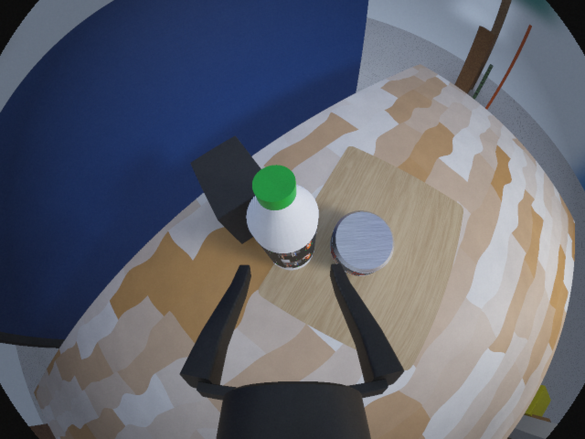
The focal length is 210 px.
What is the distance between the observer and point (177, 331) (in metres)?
0.25

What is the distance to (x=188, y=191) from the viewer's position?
652 mm

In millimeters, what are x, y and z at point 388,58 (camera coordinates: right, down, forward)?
(1176, -1968, 1815)

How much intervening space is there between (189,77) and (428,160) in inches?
22.07

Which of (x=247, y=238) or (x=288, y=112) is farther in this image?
(x=288, y=112)

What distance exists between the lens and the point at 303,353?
0.768 ft

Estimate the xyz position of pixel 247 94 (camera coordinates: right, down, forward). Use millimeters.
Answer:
(-135, -371, 534)

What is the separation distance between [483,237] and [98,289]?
1.21 m

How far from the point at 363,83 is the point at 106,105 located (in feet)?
6.31

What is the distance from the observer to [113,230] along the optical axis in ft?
1.61

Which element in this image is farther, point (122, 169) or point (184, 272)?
point (122, 169)

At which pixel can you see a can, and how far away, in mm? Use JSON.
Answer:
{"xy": [362, 242], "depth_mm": 251}

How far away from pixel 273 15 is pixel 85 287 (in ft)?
3.64

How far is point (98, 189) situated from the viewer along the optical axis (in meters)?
0.38

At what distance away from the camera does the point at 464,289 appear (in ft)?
0.79

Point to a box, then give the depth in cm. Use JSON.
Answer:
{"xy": [228, 184], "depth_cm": 22.9}

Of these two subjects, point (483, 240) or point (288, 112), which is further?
point (288, 112)

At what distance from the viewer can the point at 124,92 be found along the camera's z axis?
0.28 m

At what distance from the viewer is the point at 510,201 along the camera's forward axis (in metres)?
0.29

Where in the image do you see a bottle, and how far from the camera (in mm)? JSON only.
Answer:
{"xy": [285, 221], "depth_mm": 157}
